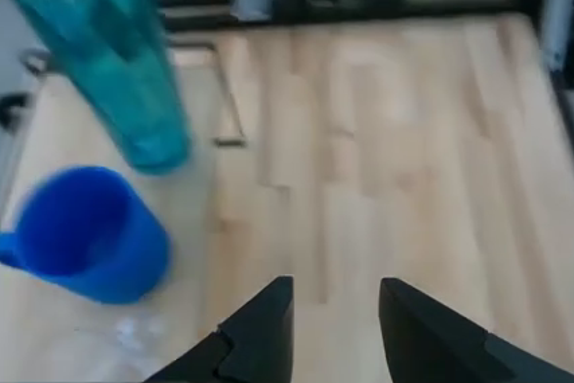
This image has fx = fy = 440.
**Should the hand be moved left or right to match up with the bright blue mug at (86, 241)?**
left

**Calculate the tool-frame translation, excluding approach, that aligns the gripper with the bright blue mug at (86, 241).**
left: 18.3cm / down: 8.1cm

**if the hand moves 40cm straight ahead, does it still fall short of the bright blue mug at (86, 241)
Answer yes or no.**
no

